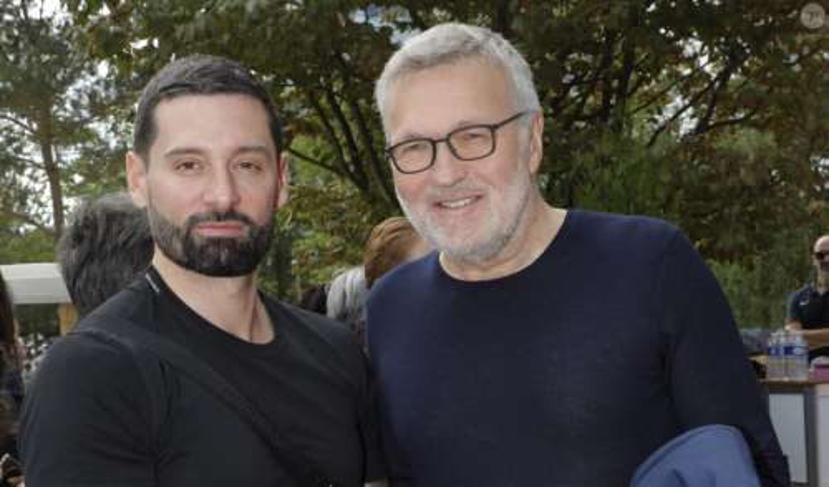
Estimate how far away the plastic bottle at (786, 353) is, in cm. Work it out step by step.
Edges: (786, 329), (786, 378)
True size ≈ 34.5 cm
Size in the image = 378 - 329 = 49 px
Focal length ≈ 1070 px
Distance = focal length × true size / size in the image = 1070 × 34.5 / 49 = 753.4 cm
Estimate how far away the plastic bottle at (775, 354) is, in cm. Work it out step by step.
Edges: (775, 331), (775, 378)
True size ≈ 33.3 cm
Size in the image = 378 - 331 = 47 px
Distance = focal length × true size / size in the image = 1070 × 33.3 / 47 = 758.1 cm
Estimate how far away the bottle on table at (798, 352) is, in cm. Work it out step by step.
Edges: (795, 331), (797, 379)
True size ≈ 33.5 cm
Size in the image = √((797 - 795)² + (379 - 331)²) = 48 px
Distance = focal length × true size / size in the image = 1070 × 33.5 / 48 = 746.8 cm
